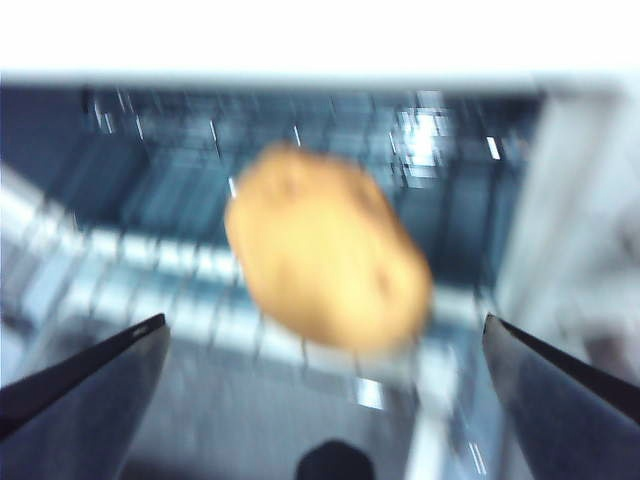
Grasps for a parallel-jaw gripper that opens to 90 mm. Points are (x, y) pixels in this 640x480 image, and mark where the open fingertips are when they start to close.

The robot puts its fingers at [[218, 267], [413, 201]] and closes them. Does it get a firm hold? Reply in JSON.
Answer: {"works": true}

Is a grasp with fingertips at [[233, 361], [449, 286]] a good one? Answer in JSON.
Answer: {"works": false, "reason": "slips"}

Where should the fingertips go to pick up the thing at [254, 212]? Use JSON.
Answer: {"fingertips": [[230, 312], [421, 210]]}

